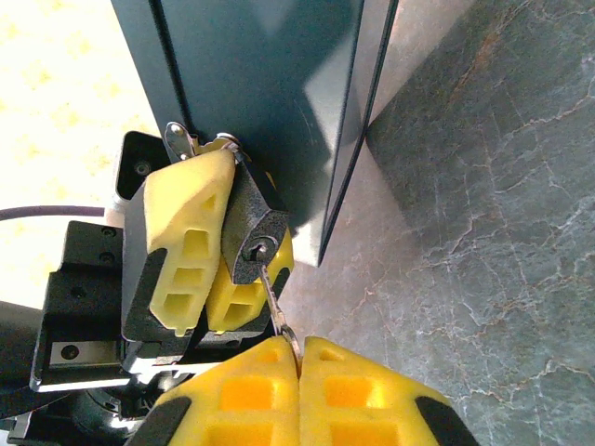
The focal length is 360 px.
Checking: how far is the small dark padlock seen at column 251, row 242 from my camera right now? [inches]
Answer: I'd estimate 4.5 inches.
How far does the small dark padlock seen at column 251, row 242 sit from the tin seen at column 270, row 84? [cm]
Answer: I'd say 4.8 centimetres.
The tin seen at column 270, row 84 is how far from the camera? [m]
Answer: 0.106 metres from the camera.
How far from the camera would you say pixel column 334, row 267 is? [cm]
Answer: It's about 30.6 centimetres away.
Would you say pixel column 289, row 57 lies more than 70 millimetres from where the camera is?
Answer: Yep.
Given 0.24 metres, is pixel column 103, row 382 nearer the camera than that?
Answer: Yep.
